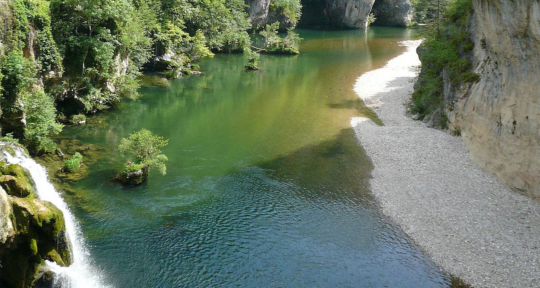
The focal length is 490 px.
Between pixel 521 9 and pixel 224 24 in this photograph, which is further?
pixel 224 24

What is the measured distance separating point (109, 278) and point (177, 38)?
1300 inches

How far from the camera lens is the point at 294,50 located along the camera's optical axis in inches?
2292

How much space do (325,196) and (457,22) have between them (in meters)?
14.6

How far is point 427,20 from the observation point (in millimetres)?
36409

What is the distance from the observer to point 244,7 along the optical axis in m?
63.9

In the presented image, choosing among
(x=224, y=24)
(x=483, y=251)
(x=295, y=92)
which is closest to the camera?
(x=483, y=251)

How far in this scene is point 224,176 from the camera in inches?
942

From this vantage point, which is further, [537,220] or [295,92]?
[295,92]

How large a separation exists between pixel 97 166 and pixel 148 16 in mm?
21877

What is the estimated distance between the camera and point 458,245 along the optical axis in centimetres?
1854

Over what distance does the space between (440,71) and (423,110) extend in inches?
108

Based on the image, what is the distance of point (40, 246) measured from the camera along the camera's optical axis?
15541mm

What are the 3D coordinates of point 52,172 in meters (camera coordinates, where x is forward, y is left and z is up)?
(22.04, 9.84, -1.27)

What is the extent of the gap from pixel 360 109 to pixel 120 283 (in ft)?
80.9

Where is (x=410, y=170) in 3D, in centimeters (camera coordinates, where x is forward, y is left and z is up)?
(2475, -714, -136)

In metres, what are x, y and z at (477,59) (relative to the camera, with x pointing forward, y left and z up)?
(26.46, -11.23, 4.59)

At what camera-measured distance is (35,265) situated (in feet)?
49.9

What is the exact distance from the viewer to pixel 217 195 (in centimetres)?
2204

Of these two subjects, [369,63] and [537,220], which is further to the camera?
[369,63]

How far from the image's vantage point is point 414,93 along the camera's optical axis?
117 feet

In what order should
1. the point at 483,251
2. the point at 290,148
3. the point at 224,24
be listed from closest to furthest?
the point at 483,251 < the point at 290,148 < the point at 224,24

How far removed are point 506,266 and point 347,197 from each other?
7480 mm
